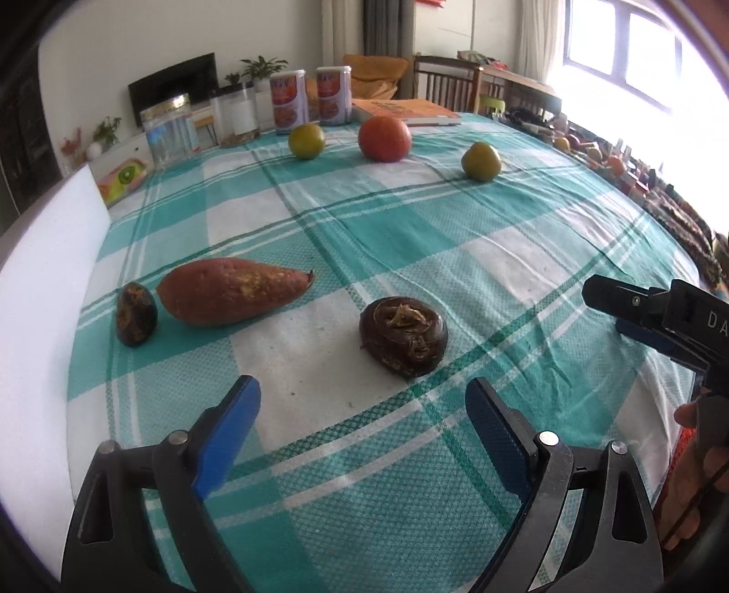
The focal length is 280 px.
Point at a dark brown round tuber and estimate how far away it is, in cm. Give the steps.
Position in the image: (403, 336)
Opposite edges: (367, 306), (440, 362)
Apparent size = sqrt((440 - 367)^2 + (362 - 306)^2) = 92 px
True size: about 4.6 cm
Distance = focal length * true size / apparent size = 280 * 4.6 / 92 = 14.0 cm
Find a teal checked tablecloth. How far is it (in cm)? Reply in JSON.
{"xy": [410, 237], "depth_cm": 21.4}
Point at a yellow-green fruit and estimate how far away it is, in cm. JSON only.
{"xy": [306, 142], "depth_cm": 30.8}
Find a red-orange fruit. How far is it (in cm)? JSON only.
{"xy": [384, 138], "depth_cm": 29.3}
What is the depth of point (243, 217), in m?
0.237
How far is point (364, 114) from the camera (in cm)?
44.3
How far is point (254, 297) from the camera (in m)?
0.145
